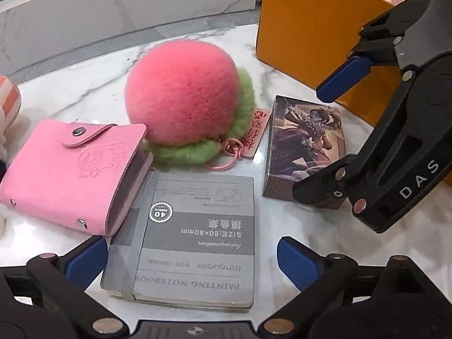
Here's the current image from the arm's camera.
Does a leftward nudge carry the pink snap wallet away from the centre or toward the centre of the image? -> Away from the centre
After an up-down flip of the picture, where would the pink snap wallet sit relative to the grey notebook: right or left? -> Left
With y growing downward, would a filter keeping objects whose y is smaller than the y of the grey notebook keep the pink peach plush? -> Yes
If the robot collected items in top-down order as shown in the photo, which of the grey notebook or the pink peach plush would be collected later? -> The grey notebook
